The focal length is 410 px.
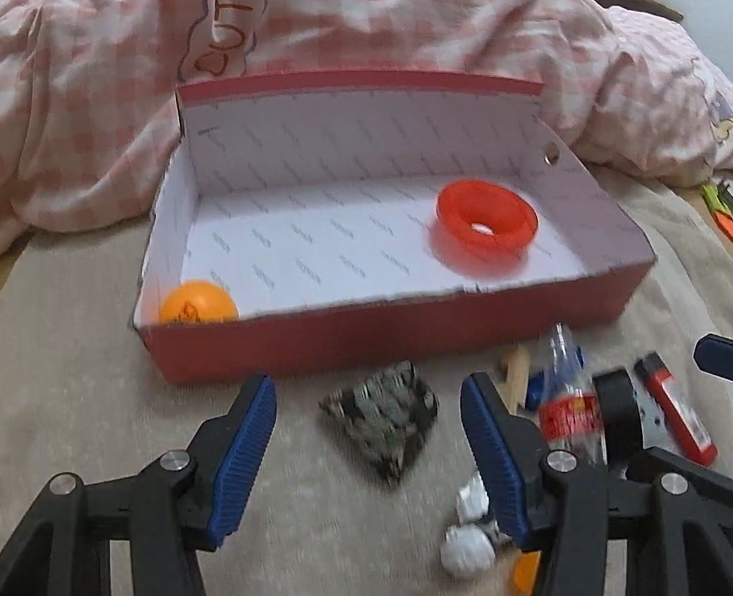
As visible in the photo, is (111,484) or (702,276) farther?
(702,276)

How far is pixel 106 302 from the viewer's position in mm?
214

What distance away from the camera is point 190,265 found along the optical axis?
9.38 inches

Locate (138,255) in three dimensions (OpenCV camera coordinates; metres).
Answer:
(-0.154, -0.027, 0.243)

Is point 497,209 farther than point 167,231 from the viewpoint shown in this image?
Yes

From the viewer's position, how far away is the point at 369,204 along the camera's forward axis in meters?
0.285

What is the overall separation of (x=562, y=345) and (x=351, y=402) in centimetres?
10.6

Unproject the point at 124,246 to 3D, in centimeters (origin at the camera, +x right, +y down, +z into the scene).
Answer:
(-17.0, -3.4, 24.8)

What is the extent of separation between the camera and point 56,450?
0.147m

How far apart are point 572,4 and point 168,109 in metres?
0.361

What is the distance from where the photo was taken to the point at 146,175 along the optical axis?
0.813ft

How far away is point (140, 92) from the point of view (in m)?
0.231

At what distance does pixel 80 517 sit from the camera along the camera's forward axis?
0.056 m

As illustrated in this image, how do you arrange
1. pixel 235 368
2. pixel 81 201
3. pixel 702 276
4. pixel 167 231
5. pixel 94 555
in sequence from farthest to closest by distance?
1. pixel 702 276
2. pixel 81 201
3. pixel 167 231
4. pixel 235 368
5. pixel 94 555

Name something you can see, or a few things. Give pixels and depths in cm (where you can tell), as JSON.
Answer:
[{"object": "smooth orange ball", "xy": [196, 303], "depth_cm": 17.2}, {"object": "red cardboard box", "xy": [391, 325], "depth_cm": 17.7}, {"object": "nubby beige bedspread", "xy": [91, 427], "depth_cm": 16.1}, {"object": "glossy orange-red funnel-like ring", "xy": [485, 222]}]

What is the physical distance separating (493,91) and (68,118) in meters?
0.310

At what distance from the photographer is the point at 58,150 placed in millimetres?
217

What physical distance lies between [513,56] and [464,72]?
52 millimetres
